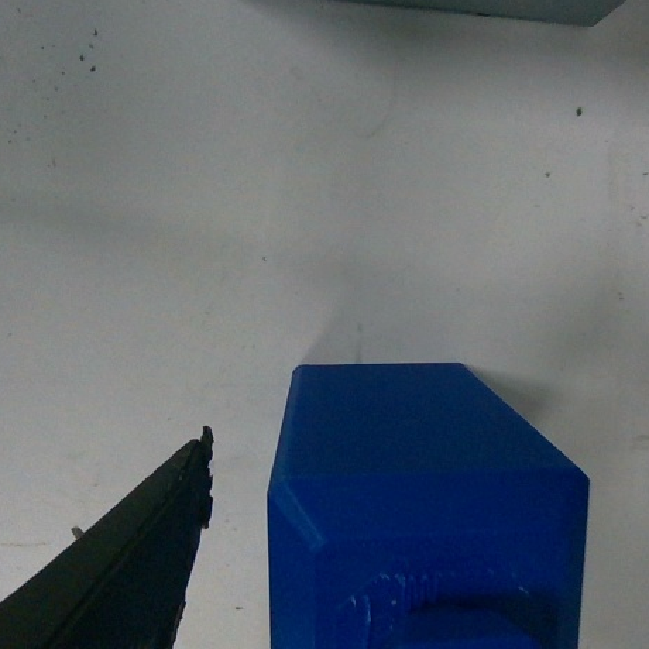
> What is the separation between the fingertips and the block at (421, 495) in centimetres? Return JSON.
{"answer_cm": 2.4}
